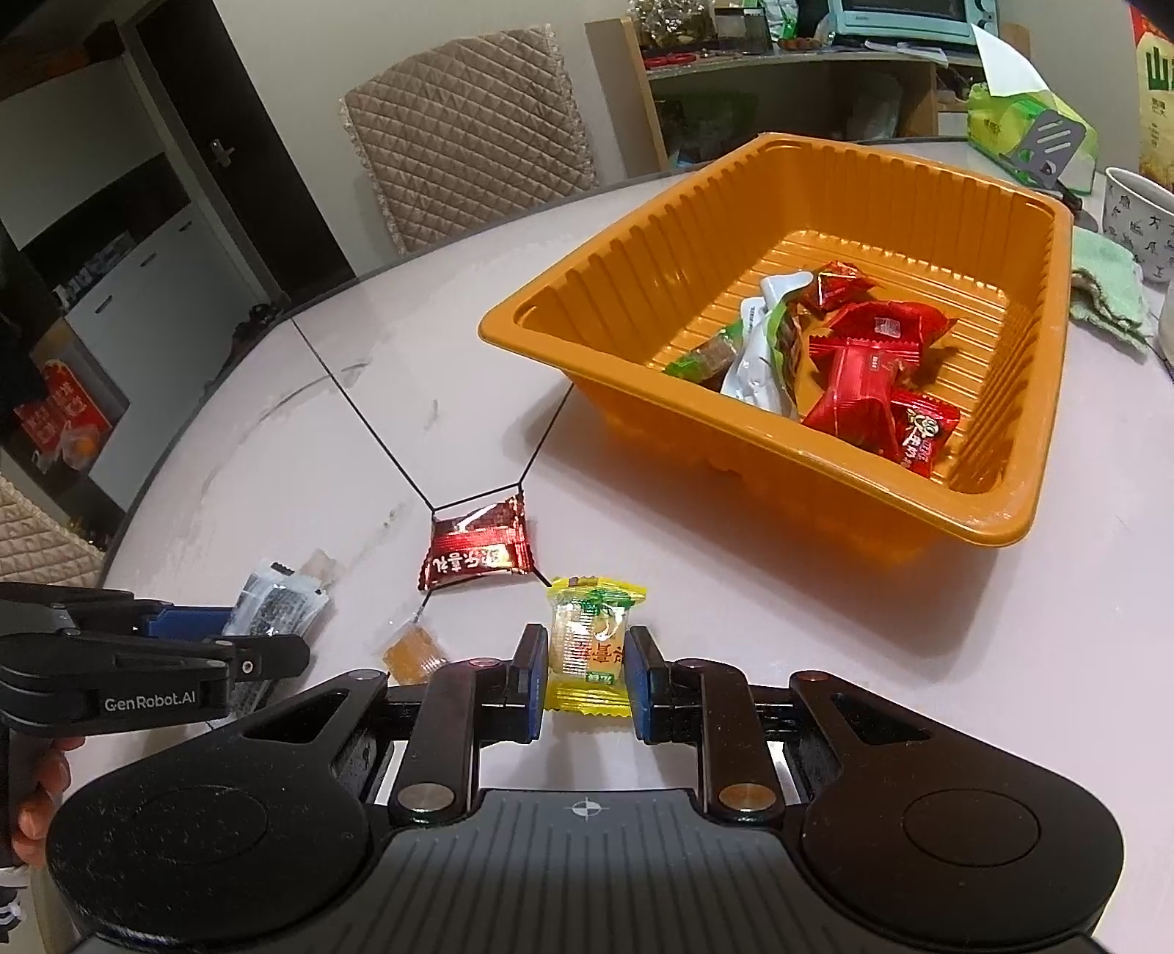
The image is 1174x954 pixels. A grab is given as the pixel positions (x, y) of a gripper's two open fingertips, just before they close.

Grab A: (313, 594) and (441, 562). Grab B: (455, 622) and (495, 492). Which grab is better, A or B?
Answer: B

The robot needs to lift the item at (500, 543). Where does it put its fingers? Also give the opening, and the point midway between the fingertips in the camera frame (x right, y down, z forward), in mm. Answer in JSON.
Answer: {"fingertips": [[420, 542], [558, 556]], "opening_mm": 70, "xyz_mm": [-43, 17, 230]}

